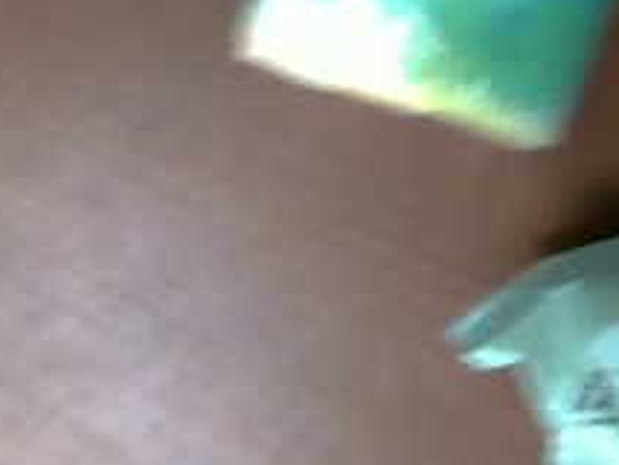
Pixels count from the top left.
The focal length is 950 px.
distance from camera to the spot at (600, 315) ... 16 cm
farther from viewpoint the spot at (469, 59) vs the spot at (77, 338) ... the spot at (77, 338)
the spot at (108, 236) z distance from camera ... 19 cm
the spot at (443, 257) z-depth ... 18 cm
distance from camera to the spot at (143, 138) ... 18 cm
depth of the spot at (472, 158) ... 18 cm
